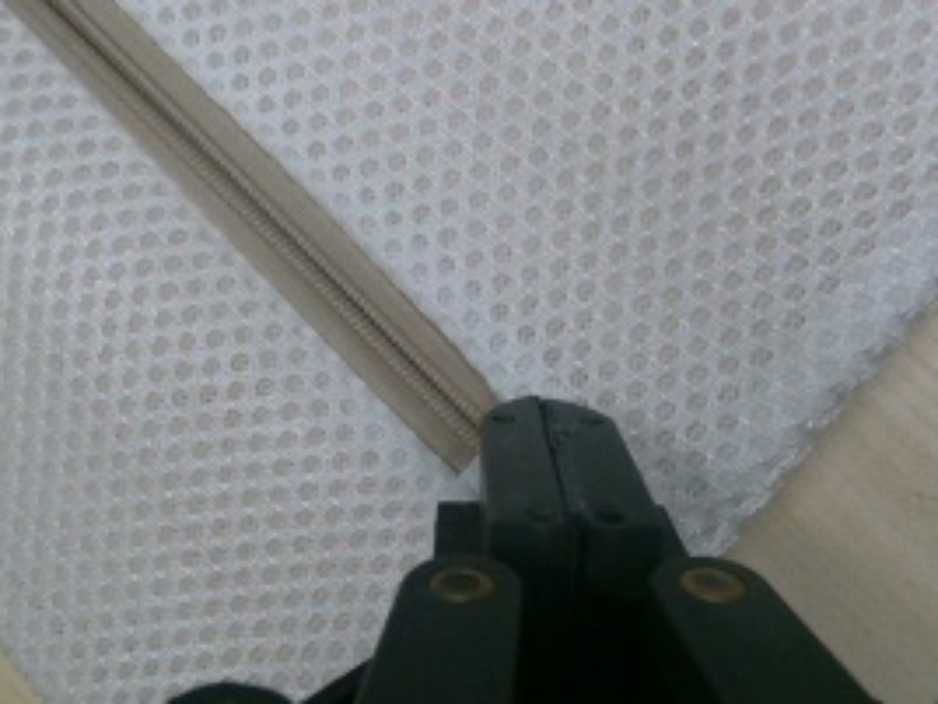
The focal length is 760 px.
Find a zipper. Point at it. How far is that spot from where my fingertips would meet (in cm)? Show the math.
Where the fingertips would meet: at (535, 464), depth ~ 11.2 cm
Zipper: at (271, 218), depth ~ 10.6 cm
Forward = object depth - fingertip depth = 10.6 - 11.2 = -0.6 cm
Right of the fingertips ~ -3.7 cm
Down from the fingertips ~ -3.4 cm
Distance = sqrt(forward**2 + right**2 + down**2) = sqrt((-0.6)**2 + (-3.7)**2 + (-3.4)**2) = 5.1 cm
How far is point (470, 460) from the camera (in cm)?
10.0
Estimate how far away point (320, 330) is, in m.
0.103
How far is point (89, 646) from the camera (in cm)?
11.4
